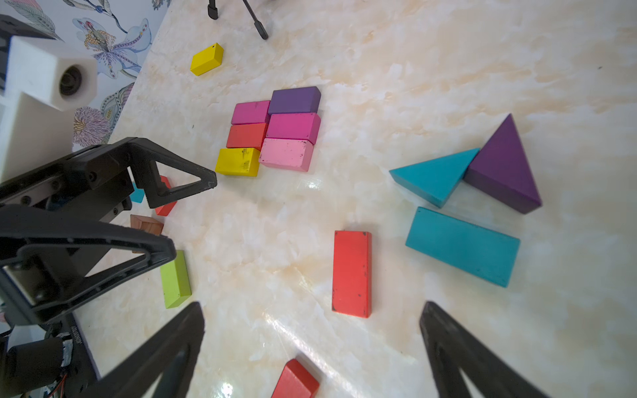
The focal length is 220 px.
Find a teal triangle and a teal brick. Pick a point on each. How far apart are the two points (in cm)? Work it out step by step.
Teal triangle: pixel (434, 176), depth ~ 15.5 cm
Teal brick: pixel (462, 246), depth ~ 15.0 cm
Difference in the image plane ~ 4.8 cm
Depth difference = 15.5 - 15.0 = 0.5 cm
Distance = sqrt(difference in the image plane**2 + depth difference**2) = sqrt(4.8**2 + 0.5**2) = 4.8 cm
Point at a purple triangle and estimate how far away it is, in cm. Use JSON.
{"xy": [503, 168], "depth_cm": 13.8}
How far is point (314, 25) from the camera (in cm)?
28.9
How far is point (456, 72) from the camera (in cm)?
19.3
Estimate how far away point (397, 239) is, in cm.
18.4
